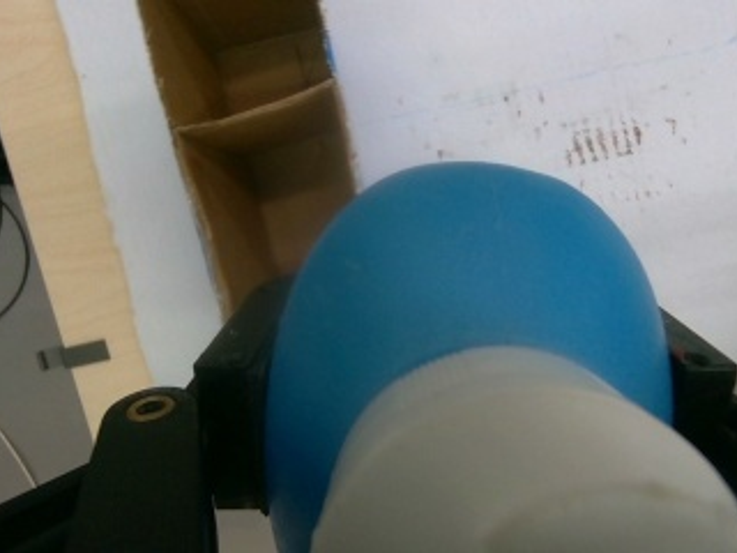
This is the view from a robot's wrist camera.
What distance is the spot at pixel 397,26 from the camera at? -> Roughly 17.6 inches.
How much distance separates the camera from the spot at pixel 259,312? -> Roughly 4.1 inches.
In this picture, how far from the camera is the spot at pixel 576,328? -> Roughly 3.1 inches.
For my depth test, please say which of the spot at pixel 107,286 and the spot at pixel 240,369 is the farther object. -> The spot at pixel 107,286.
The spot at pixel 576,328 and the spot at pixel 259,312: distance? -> Roughly 2.4 inches.
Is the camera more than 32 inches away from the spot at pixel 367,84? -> No.
